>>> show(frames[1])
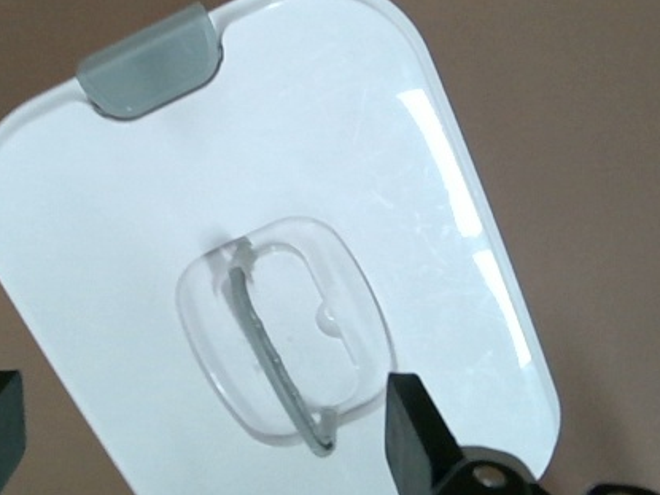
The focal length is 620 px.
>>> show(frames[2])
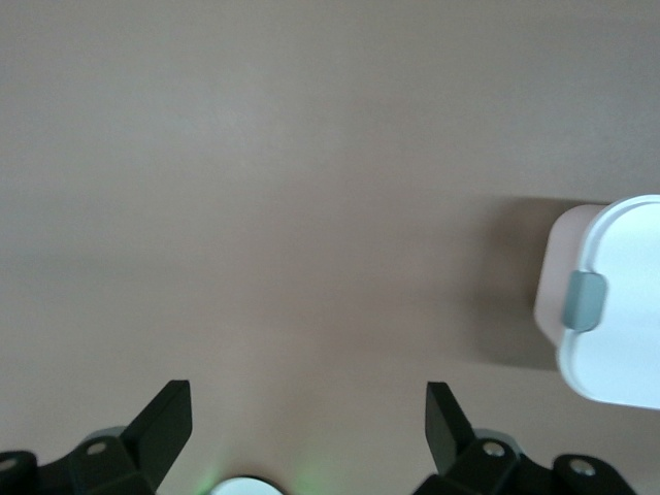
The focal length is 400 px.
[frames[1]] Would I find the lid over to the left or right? left
